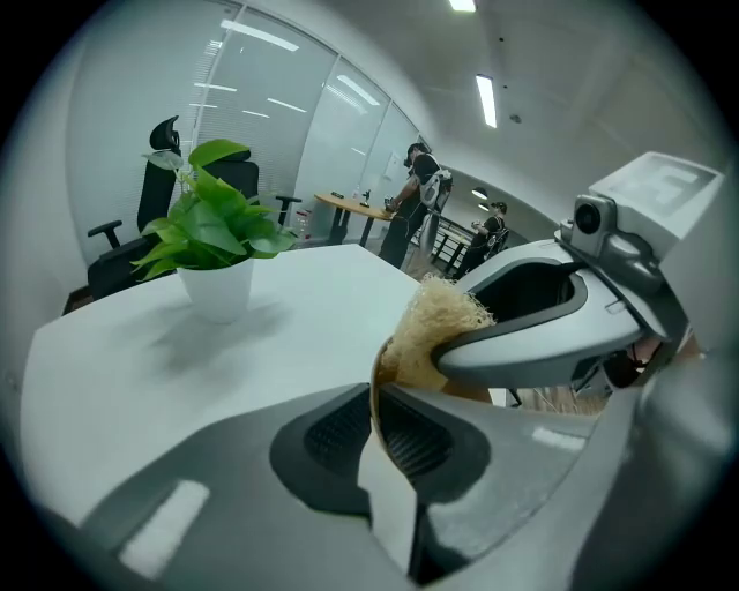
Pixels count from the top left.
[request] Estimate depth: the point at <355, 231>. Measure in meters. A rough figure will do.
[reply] 2.8
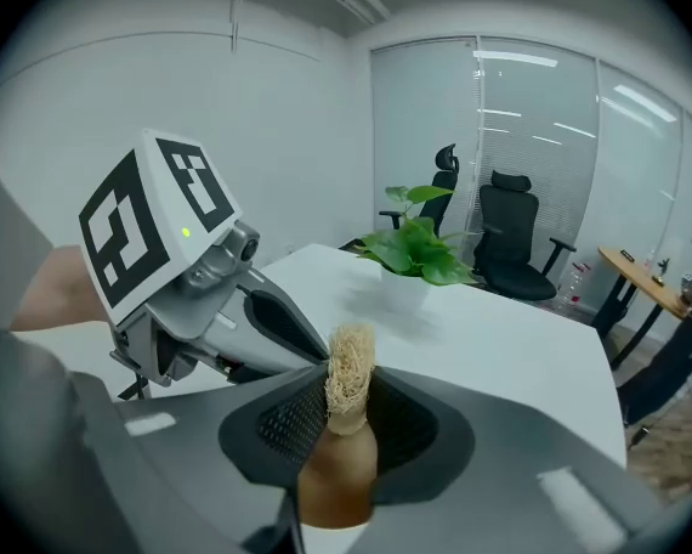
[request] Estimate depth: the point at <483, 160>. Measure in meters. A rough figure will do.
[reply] 1.2
